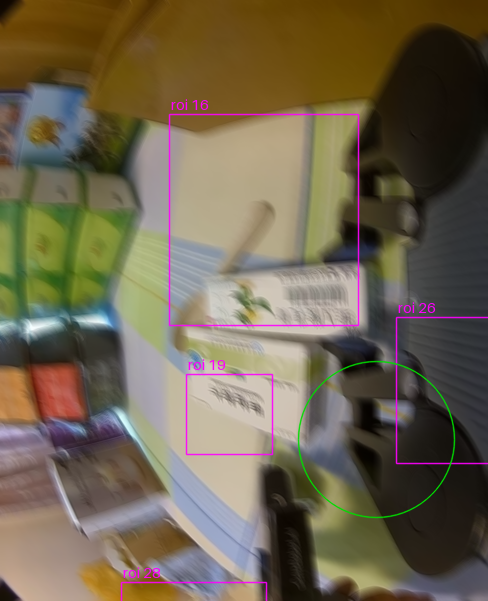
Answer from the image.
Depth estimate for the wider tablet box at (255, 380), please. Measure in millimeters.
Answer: Approx. 189 mm.
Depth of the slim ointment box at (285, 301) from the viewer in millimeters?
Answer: Approx. 165 mm.
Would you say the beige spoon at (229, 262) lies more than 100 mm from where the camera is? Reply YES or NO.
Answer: YES.
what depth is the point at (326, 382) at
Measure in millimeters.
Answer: Approx. 179 mm.
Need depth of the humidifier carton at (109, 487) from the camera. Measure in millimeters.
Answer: Approx. 346 mm.
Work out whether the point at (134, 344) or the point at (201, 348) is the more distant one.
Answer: The point at (134, 344).
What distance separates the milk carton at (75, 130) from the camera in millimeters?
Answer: Approx. 285 mm.
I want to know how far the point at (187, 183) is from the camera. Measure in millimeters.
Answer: Approx. 272 mm.
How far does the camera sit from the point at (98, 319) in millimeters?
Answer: Approx. 499 mm.
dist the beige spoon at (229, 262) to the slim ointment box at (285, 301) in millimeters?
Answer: Approx. 76 mm.
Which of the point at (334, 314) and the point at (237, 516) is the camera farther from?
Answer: The point at (237, 516).
